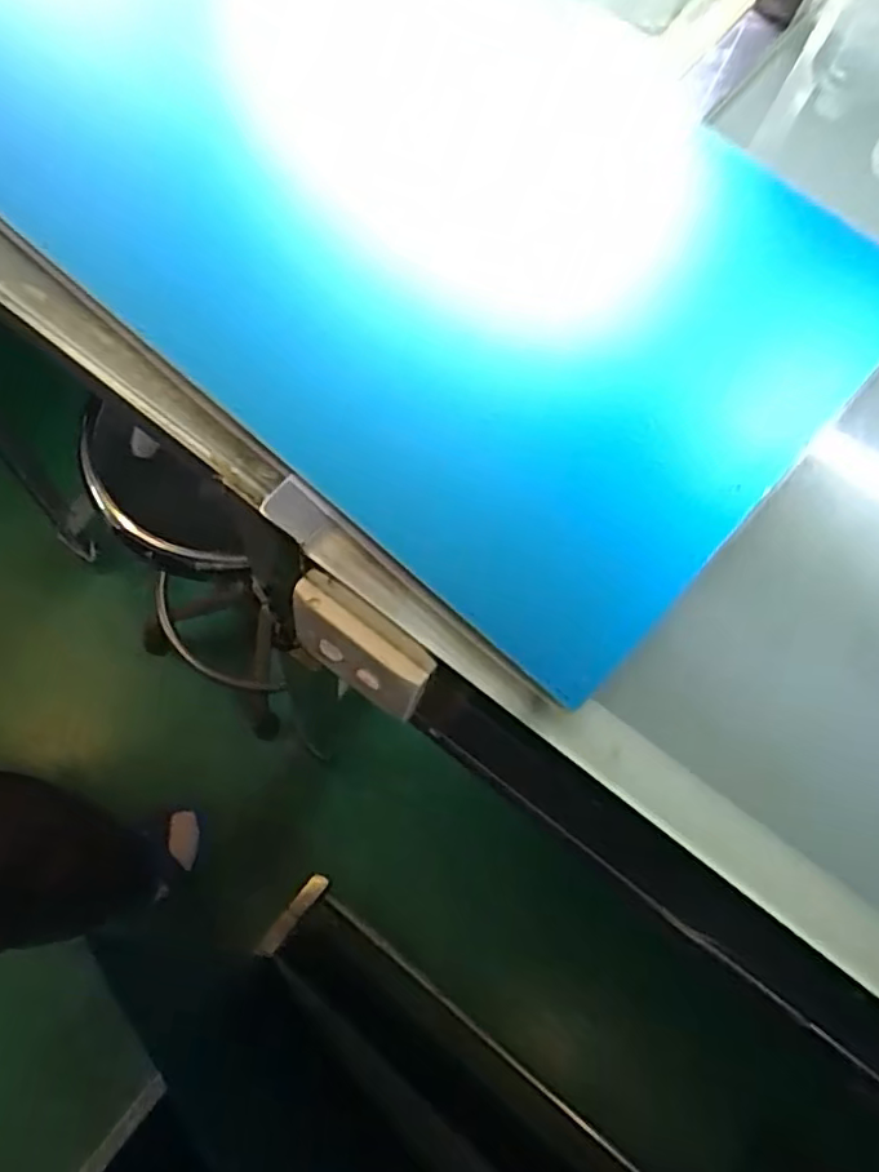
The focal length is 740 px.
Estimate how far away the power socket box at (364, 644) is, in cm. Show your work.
Endpoints: (293, 593), (422, 694)
True size ≈ 9.3 cm
Size in the image = √((422 − 293)² + (694 − 593)²) = 164 px
Depth = focal length × true size / size in the image = 740 × 9.3 / 164 = 42.0 cm
